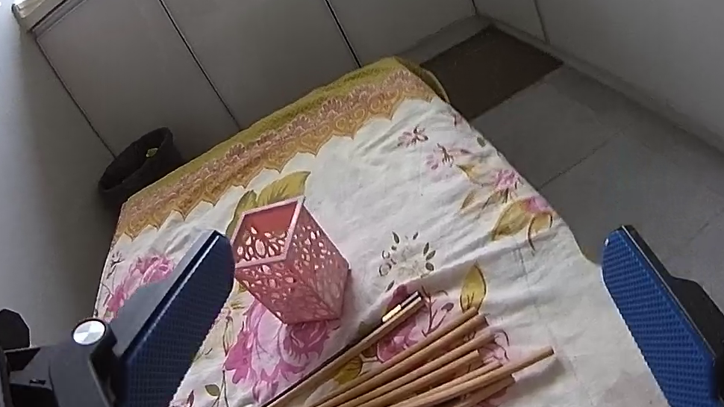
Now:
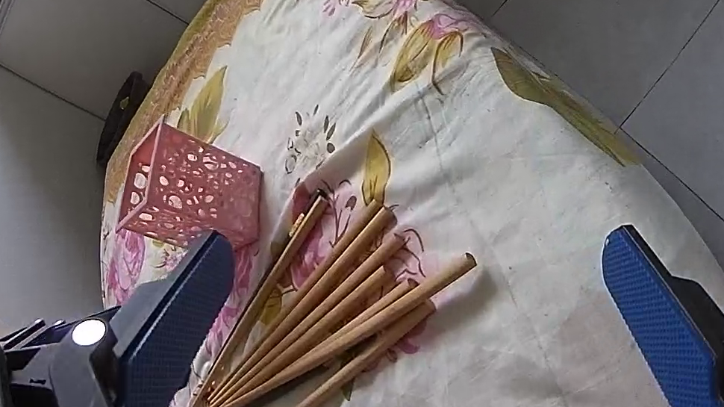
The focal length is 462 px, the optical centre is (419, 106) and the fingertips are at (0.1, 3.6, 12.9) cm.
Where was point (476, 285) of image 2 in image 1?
[549, 367]
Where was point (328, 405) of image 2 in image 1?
out of view
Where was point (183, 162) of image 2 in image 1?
[307, 238]
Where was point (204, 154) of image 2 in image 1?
[320, 238]
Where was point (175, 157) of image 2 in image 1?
[302, 232]
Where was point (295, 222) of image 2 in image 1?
[390, 313]
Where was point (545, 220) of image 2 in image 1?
[602, 332]
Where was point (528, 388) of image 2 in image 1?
out of view
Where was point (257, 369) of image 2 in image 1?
out of view
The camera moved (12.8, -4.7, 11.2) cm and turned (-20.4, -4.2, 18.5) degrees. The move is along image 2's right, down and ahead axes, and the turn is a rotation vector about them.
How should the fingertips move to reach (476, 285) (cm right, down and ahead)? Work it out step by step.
In image 1: (549, 367)
Lens distortion: too large to triangulate
Depth by eye ≈ 20.8 cm
Right of the camera ≈ 2.7 cm
Down from the camera ≈ 8.5 cm
From the fingertips = (right, down, depth) - fingertips = (2.7, 8.5, 20.8) - (0.1, 3.6, 12.9) = (2.6, 4.9, 7.9) cm
Would closing now pinch that exact spot? no
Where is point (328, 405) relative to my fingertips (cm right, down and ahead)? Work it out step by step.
In image 1: out of view, so can't triangulate
Depth by eye ≈ 22.9 cm
Right of the camera ≈ -5.5 cm
Down from the camera ≈ 17.8 cm
From the fingertips = (right, down, depth) - fingertips = (-5.5, 17.8, 22.9) - (0.1, 3.6, 12.9) = (-5.6, 14.2, 10.0) cm
Would closing now pinch that exact spot? no
